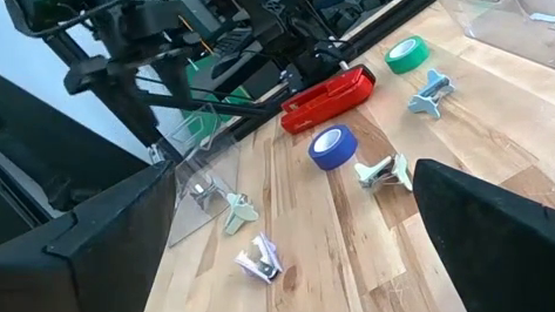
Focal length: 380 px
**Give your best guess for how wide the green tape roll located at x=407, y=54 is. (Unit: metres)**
I'd say 0.06 metres.

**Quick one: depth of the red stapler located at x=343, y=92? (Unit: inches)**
That's 23 inches.

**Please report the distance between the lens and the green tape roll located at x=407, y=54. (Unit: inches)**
22 inches from the camera.

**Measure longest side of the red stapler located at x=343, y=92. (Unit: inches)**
Somewhere around 7 inches.

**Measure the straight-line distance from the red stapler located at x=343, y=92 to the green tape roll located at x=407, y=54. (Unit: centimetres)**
They're about 11 centimetres apart.

